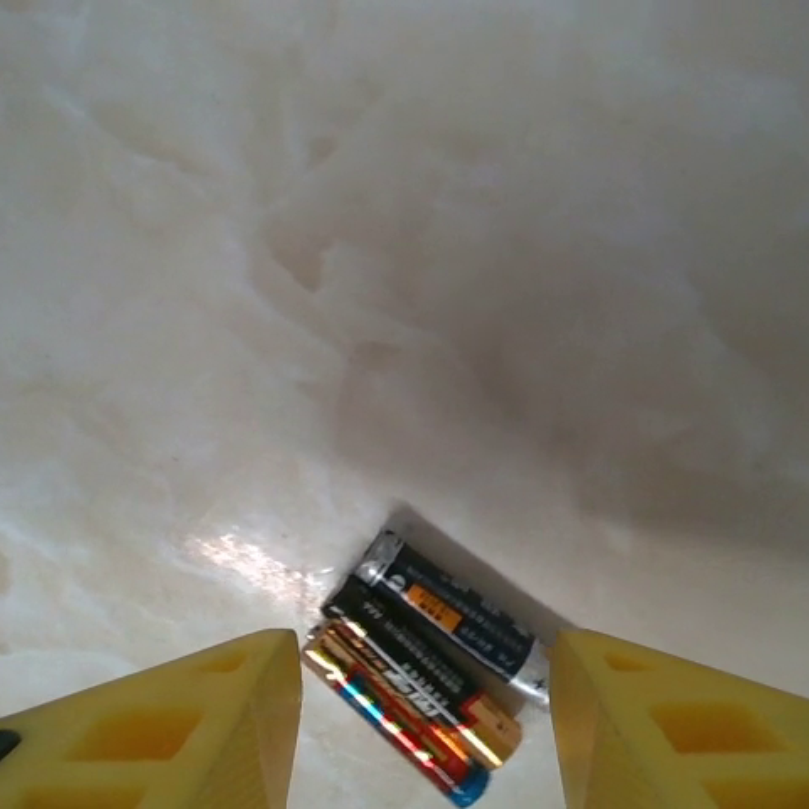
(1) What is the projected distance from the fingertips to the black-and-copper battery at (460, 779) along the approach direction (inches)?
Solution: 0.4 inches
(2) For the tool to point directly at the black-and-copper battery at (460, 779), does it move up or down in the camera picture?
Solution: Down
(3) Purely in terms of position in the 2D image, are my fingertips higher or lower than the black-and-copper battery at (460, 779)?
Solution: Higher
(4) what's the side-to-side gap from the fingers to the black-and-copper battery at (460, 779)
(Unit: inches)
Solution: Right 0.3 inches
